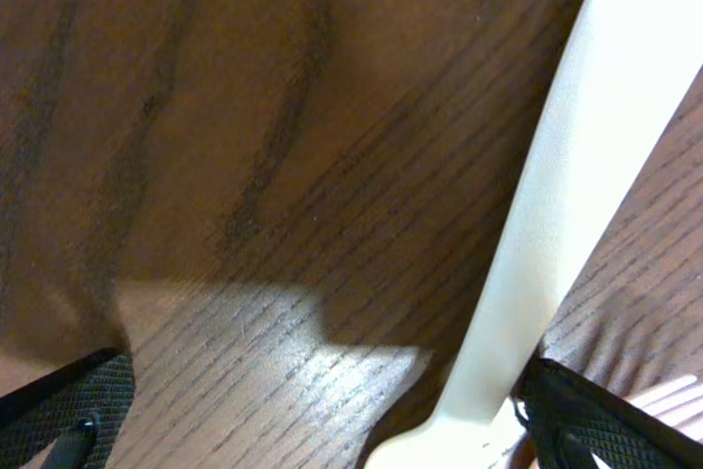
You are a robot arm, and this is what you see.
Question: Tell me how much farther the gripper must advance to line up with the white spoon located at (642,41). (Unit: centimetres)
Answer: It's 0.7 cm.

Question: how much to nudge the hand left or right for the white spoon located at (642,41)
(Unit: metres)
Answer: My estimate is 0.055 m right.

